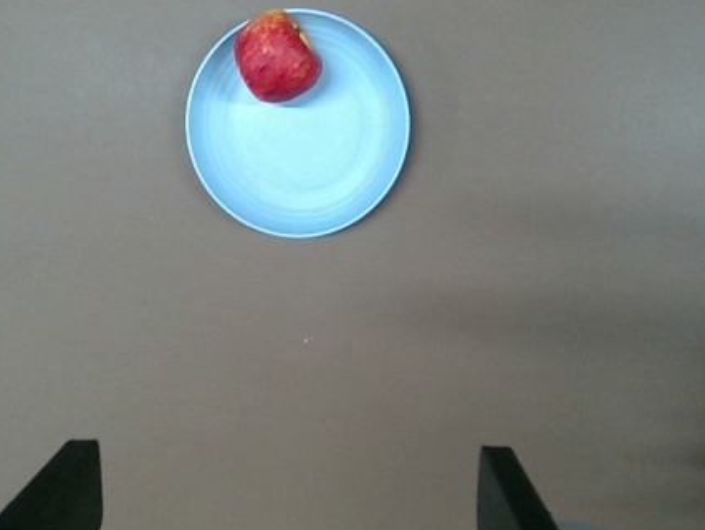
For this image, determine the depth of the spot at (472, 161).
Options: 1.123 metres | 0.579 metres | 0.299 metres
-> 0.579 metres
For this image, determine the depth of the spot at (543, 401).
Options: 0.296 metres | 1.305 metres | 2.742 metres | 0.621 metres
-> 0.621 metres
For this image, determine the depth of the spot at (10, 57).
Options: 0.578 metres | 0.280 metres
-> 0.578 metres
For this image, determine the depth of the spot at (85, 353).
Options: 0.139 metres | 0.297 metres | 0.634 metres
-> 0.634 metres
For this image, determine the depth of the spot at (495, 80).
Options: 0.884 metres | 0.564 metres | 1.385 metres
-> 0.564 metres
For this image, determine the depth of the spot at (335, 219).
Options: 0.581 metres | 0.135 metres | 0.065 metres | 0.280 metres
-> 0.581 metres
